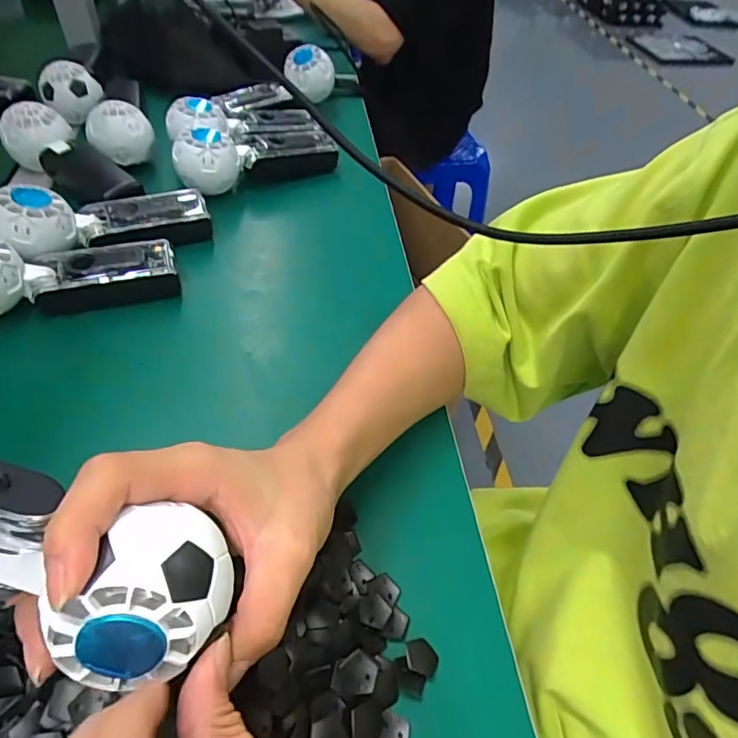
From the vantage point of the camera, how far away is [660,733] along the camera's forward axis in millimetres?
309

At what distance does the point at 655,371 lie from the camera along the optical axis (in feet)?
0.962

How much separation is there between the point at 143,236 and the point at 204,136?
0.125m

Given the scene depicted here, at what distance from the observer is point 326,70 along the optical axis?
2.158 feet

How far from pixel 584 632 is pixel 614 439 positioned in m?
0.146

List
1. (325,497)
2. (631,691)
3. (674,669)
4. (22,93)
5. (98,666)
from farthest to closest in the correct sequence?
(22,93)
(631,691)
(674,669)
(325,497)
(98,666)

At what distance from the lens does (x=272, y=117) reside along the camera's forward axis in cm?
59.0

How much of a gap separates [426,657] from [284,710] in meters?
0.078

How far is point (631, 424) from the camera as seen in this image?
316 millimetres

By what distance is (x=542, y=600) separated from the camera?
0.386m

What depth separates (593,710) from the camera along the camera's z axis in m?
0.344

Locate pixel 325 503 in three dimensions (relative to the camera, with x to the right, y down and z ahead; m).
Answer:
(-0.020, 0.063, 0.240)

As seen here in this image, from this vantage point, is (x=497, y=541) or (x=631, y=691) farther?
(x=497, y=541)

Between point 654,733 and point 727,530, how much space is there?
171 millimetres

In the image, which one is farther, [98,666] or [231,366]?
[231,366]

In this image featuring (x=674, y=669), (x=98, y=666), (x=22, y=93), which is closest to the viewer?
(x=98, y=666)

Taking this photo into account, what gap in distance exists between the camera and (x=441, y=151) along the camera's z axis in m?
1.197

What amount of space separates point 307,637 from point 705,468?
21.5 cm

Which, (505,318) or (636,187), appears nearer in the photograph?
(636,187)

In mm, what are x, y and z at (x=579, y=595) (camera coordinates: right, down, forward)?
(151, 163, 368)

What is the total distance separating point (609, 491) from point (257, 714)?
0.247 meters

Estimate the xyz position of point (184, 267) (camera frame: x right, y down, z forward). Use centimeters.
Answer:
(-16.3, -8.9, 45.0)

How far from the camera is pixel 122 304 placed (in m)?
0.413
